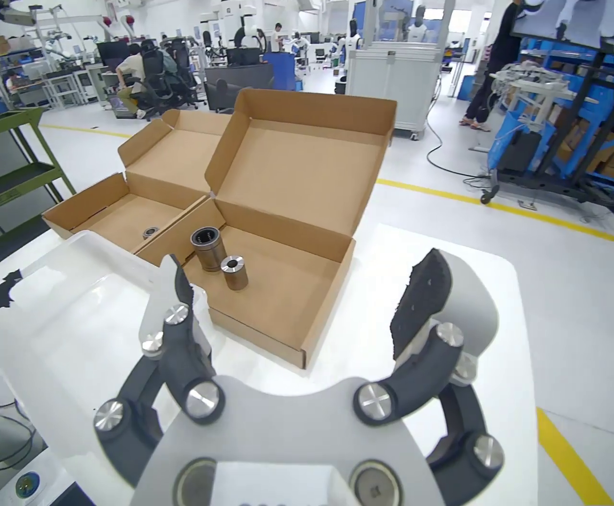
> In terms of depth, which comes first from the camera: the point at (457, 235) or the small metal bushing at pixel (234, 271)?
The small metal bushing at pixel (234, 271).
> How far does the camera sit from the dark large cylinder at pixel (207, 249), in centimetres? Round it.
39 cm.
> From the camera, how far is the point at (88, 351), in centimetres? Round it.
33 cm.
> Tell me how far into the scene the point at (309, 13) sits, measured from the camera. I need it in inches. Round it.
182 in.
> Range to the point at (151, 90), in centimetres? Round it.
341 cm.
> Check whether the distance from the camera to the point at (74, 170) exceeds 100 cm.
Yes.
